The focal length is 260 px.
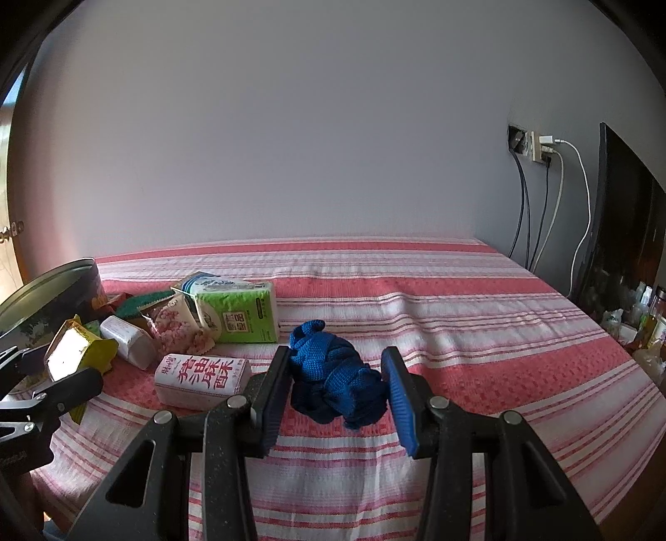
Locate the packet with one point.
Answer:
[70, 349]

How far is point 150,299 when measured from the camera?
216mm

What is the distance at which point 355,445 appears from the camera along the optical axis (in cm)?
12.4

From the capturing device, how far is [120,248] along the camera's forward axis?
51.0cm

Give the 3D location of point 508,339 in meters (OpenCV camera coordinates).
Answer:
(0.164, 0.051, 0.201)

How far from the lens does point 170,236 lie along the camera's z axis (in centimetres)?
50.9

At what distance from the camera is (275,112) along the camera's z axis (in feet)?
1.34

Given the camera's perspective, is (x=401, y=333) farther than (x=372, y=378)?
Yes

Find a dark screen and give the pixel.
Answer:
(624,217)

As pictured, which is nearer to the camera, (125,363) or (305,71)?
(125,363)

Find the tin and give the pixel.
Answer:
(54,291)

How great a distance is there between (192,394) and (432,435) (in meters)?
0.14

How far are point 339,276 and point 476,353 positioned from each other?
197mm

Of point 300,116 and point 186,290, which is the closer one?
point 186,290

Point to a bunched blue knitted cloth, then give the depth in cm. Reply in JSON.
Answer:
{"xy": [333, 374], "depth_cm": 9.6}

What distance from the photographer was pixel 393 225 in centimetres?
52.5

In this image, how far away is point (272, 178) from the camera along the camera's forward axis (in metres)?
0.47

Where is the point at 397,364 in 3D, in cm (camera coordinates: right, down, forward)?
(2.4, 3.1, 9.6)

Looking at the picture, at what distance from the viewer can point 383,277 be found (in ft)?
1.07

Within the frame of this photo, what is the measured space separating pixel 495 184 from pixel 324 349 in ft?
1.97

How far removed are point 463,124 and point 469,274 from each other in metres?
0.35

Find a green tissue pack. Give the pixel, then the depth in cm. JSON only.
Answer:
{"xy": [241, 312], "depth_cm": 19.3}
